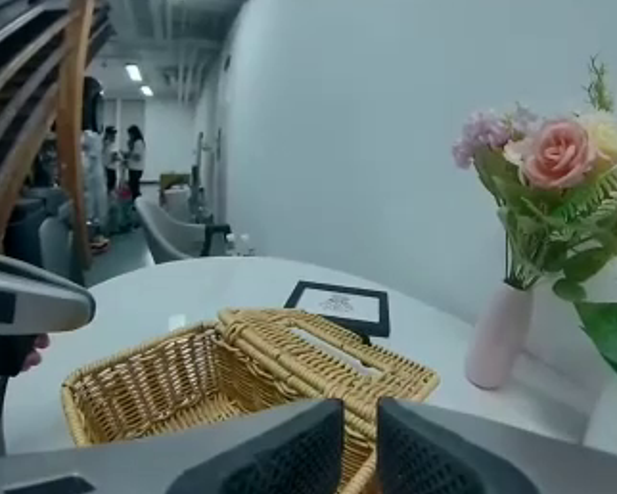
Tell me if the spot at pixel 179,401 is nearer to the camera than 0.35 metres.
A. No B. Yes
B
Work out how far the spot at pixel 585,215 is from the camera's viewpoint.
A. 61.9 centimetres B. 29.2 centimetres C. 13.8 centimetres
C
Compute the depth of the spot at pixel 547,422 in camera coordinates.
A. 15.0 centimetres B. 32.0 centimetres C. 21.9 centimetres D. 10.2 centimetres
C
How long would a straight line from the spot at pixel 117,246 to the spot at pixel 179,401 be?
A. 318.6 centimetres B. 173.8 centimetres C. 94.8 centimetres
A
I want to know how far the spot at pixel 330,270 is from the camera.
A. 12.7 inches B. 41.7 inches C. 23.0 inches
C
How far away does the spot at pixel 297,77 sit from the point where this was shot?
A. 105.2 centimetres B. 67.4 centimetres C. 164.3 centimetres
A
